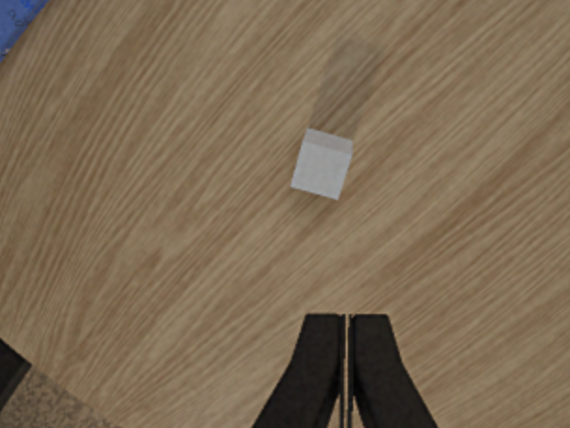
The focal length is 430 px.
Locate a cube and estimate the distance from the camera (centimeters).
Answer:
[322,163], 20.0 centimeters

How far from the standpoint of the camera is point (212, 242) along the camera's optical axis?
25.6 centimetres

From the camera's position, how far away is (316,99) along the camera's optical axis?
8.30 inches

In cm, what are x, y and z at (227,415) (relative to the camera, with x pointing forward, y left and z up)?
(33.0, 5.2, -16.5)

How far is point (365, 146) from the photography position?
8.58 inches

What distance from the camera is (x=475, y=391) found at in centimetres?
28.8

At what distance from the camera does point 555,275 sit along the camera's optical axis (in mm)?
236

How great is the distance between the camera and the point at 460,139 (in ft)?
0.685

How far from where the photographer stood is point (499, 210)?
0.223 metres

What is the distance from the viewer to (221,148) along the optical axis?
229mm

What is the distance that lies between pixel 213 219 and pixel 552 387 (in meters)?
0.288

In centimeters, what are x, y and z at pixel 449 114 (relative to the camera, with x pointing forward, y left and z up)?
(20.4, -8.2, 5.0)
